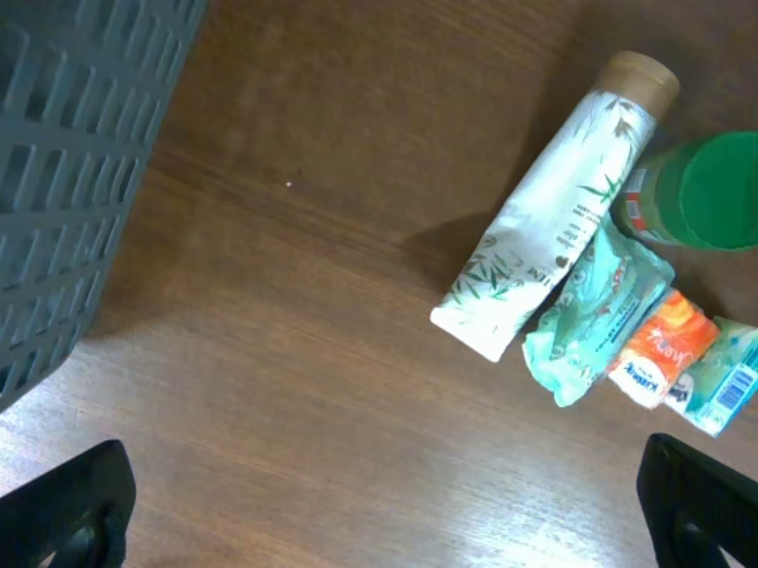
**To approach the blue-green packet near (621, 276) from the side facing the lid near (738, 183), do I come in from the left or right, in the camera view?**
right

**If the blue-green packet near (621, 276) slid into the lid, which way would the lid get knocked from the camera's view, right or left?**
right

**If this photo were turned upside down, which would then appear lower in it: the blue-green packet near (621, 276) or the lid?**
the lid

